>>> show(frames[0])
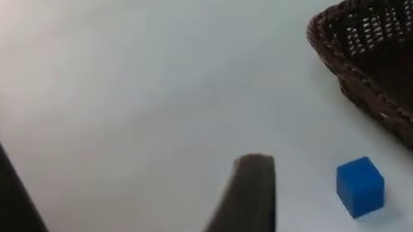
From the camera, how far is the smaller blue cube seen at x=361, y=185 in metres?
The smaller blue cube seen at x=361, y=185 is at a depth of 0.510 m.
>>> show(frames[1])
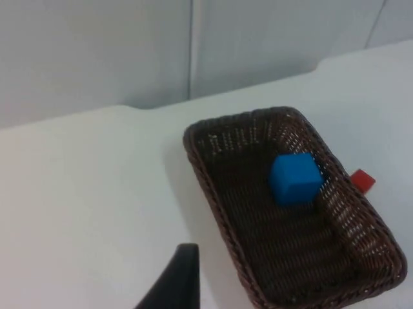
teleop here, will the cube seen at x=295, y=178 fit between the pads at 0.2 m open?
Yes
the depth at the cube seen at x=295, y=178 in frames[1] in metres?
The camera sees the cube seen at x=295, y=178 in frames[1] at a depth of 0.515 m.
